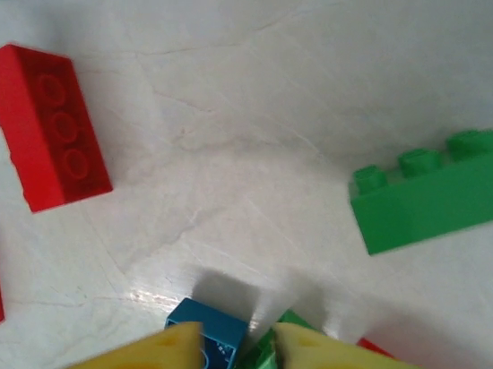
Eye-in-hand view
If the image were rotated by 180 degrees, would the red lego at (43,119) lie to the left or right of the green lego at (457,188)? right
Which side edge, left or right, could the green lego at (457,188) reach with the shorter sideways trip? right
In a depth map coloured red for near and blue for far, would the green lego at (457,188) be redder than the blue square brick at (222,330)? yes
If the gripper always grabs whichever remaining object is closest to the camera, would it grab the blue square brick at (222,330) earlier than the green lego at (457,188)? no
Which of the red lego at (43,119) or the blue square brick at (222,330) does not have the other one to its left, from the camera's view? the red lego
